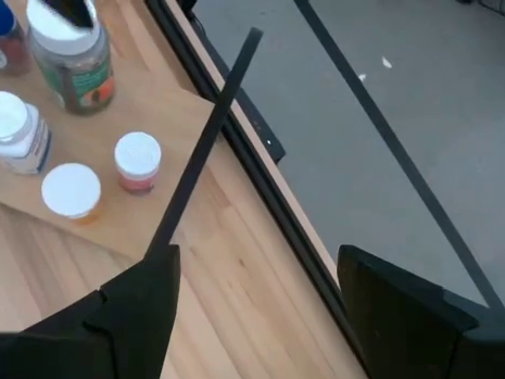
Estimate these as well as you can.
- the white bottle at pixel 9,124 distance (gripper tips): 0.256 meters
